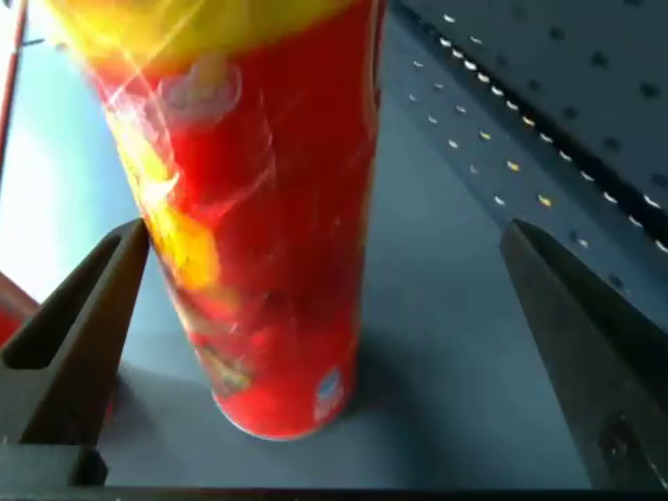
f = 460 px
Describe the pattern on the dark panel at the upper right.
The panel is perforated with rows of small holes.
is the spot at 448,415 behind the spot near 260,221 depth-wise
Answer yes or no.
yes
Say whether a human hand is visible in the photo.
No, there is no human hand in view.
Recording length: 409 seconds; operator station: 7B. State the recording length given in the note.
409 seconds
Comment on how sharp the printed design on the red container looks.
The printed design is blurry, so its details are hard to make out.
